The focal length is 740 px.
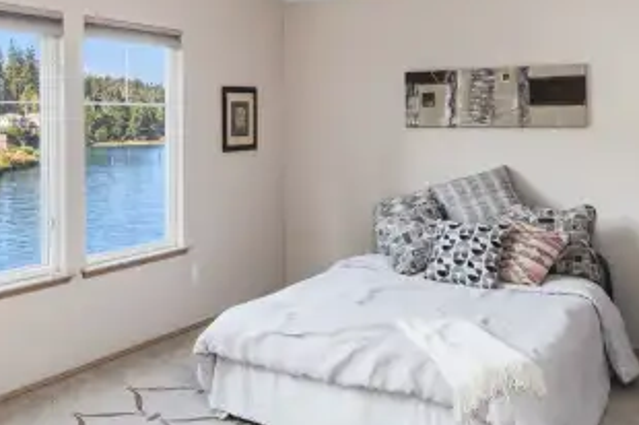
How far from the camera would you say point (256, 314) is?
3602 mm

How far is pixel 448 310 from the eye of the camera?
146 inches

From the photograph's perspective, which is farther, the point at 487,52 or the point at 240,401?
the point at 487,52

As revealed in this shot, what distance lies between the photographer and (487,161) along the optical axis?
5010 mm

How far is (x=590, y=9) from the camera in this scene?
4602 mm

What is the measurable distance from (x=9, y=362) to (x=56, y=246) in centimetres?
64

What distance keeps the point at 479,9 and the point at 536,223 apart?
4.82 ft

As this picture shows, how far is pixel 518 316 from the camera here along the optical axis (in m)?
3.65

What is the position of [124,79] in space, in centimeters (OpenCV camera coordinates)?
(-118, -80, 430)

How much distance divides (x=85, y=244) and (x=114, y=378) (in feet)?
2.45

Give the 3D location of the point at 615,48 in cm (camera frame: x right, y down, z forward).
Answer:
(174, -99, 457)

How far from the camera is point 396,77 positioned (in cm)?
525

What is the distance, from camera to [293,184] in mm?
5767

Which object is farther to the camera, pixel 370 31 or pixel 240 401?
pixel 370 31

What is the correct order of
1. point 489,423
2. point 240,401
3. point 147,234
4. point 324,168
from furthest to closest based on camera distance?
point 324,168, point 147,234, point 240,401, point 489,423

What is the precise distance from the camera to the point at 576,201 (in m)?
4.78

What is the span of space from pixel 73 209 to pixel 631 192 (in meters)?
3.25

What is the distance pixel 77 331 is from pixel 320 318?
144 cm

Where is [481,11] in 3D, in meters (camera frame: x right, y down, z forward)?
(1.06, -1.34, 4.92)

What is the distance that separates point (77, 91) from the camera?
388 cm

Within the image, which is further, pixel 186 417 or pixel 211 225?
pixel 211 225

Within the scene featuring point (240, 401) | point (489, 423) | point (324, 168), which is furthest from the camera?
point (324, 168)

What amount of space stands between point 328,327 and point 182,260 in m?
1.68
